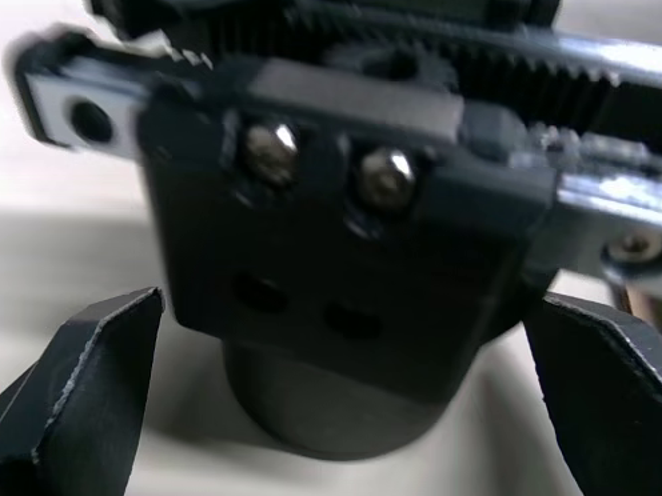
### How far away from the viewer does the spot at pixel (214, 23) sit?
Approx. 70mm.

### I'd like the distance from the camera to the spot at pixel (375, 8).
Approx. 69mm.

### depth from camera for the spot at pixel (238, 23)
Approx. 70mm.

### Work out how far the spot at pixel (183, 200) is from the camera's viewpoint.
Approx. 63mm.

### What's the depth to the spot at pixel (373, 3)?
Approx. 69mm.

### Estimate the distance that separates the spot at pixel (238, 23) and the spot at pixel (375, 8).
Approx. 18mm.

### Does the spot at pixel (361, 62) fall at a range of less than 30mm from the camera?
No.

